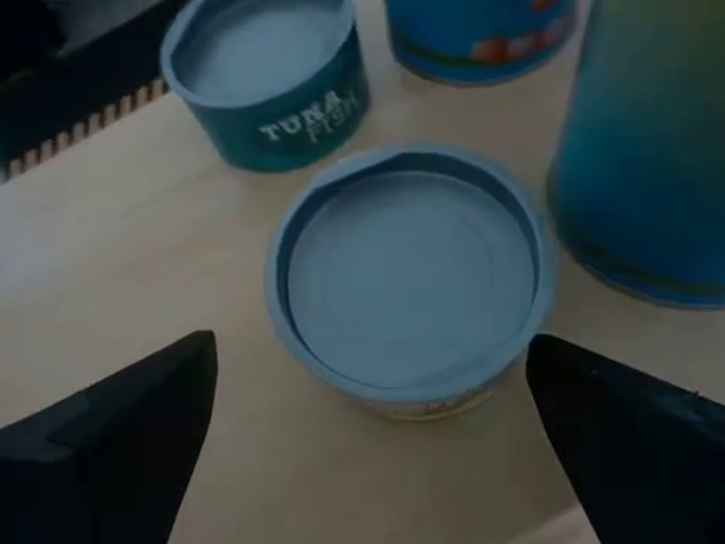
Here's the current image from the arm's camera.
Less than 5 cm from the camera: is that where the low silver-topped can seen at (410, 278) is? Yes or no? No
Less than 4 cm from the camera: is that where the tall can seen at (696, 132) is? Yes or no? No
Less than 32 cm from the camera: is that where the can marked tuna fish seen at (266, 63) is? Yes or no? Yes
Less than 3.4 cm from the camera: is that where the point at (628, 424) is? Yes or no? No
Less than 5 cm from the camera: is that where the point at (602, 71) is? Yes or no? No
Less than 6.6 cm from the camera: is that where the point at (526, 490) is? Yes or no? No
